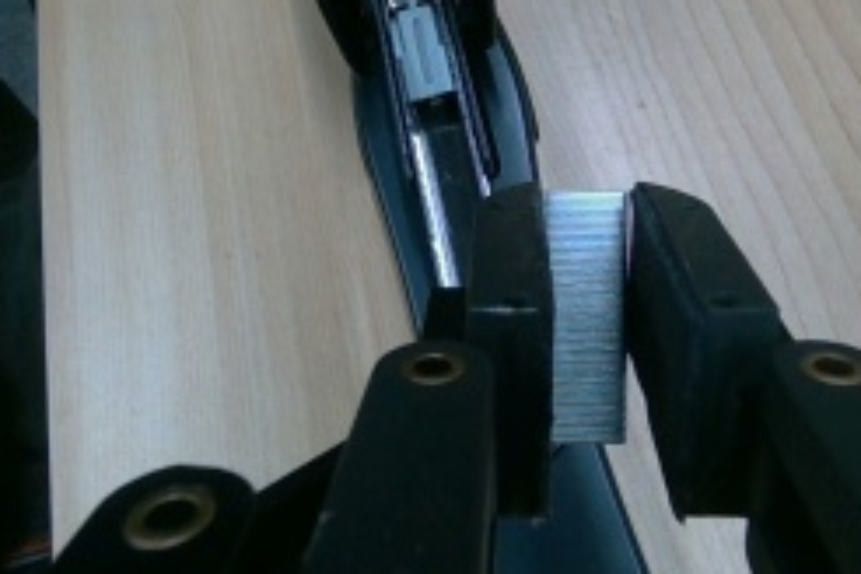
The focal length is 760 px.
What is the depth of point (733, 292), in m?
0.076
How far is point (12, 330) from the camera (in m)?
0.302
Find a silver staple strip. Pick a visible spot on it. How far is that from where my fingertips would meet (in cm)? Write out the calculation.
Where the fingertips would meet: pixel (580, 243), depth ≈ 11.2 cm
Silver staple strip: pixel (586, 215), depth ≈ 10.5 cm
Ahead = object depth - fingertip depth = 10.5 - 11.2 = -0.7 cm
Right of the fingertips ≈ 0.0 cm
Down from the fingertips ≈ -0.4 cm
Straight-line distance = sqrt(ahead^2 + right^2 + down^2) = sqrt((-0.7)^2 + 0.0^2 + (-0.4)^2) = 0.8 cm
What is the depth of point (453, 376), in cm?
7.0
